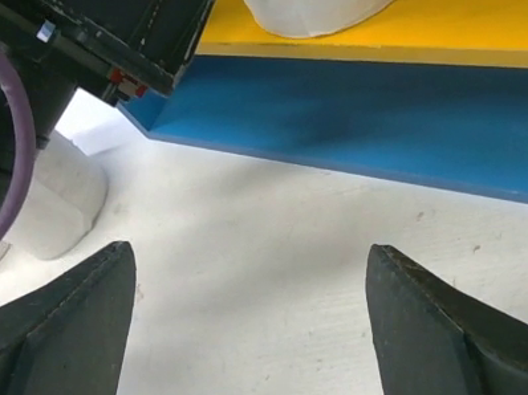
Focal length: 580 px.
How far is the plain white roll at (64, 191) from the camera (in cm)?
53.9
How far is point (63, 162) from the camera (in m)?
0.521
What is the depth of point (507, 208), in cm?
37.3
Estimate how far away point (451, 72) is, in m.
0.442
